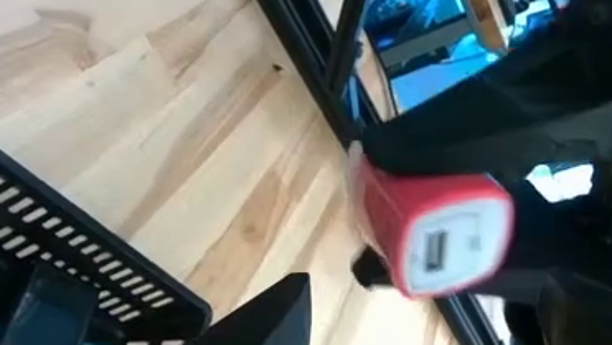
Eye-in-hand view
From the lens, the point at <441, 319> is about 26 inches away.
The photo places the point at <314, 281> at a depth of 18 inches.
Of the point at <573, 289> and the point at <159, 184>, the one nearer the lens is the point at <573, 289>.
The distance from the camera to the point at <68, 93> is 13 inches.
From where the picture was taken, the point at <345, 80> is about 21 inches away.
